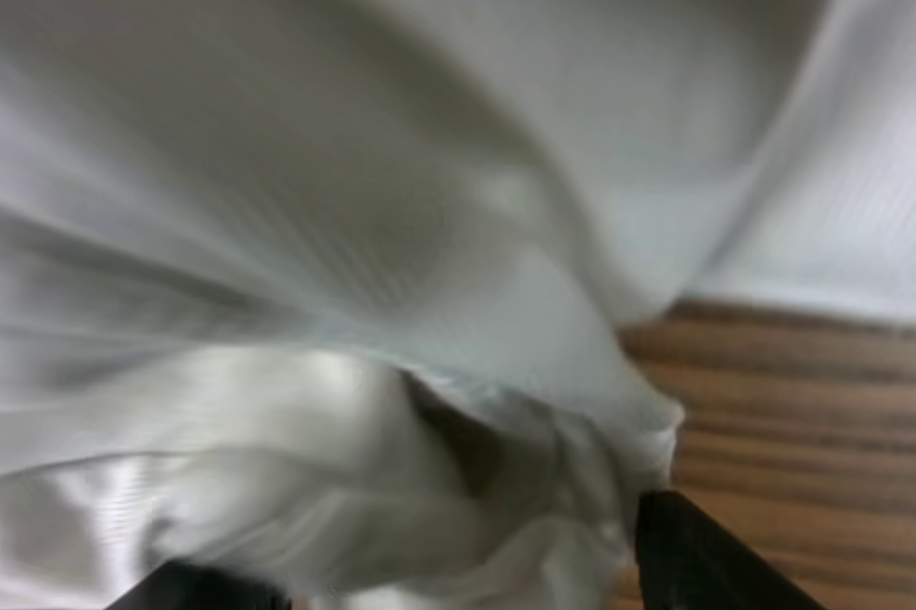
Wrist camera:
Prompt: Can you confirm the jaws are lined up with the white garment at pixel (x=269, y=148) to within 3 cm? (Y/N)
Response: N

